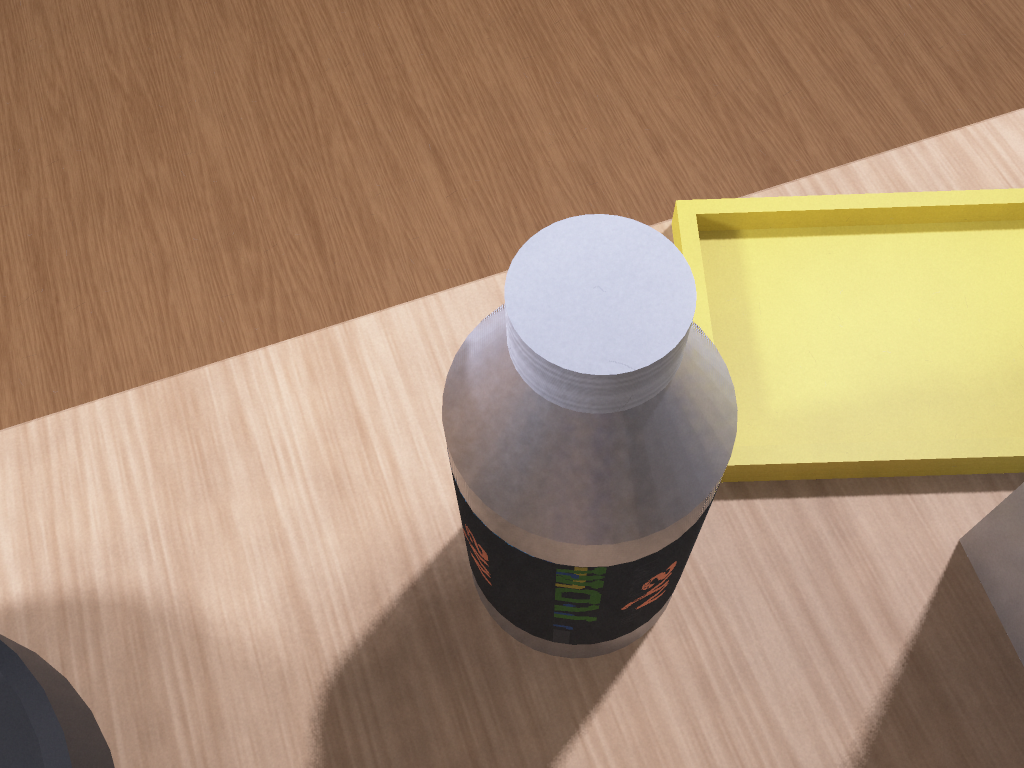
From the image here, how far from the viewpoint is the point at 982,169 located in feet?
1.072

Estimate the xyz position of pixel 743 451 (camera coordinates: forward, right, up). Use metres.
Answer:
(0.269, 0.063, -0.018)

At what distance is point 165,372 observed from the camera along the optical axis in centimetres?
118.9

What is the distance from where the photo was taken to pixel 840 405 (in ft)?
0.933

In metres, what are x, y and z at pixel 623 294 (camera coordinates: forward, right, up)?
(0.155, 0.017, 0.014)

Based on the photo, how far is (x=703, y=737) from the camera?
0.246 meters

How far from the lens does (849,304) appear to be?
0.300 metres

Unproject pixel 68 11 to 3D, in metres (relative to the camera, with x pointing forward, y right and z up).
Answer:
(1.484, -0.661, 0.556)

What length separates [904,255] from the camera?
308 mm

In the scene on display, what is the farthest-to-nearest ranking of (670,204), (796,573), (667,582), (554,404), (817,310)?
(670,204) → (817,310) → (796,573) → (667,582) → (554,404)

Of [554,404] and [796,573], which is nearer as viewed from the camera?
[554,404]

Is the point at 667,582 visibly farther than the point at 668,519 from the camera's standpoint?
Yes

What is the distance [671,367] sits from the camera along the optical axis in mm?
157

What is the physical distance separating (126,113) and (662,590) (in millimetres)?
1361

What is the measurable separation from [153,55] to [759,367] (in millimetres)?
1372

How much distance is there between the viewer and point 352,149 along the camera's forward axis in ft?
4.412

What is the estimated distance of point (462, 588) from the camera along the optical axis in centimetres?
26.5

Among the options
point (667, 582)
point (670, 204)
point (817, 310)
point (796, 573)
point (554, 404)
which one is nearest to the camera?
point (554, 404)

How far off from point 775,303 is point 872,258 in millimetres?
36

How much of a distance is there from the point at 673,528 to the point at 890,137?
4.251ft

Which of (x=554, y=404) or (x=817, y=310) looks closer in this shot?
(x=554, y=404)

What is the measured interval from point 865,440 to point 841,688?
0.227 ft

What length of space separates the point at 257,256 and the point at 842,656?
111.5 cm
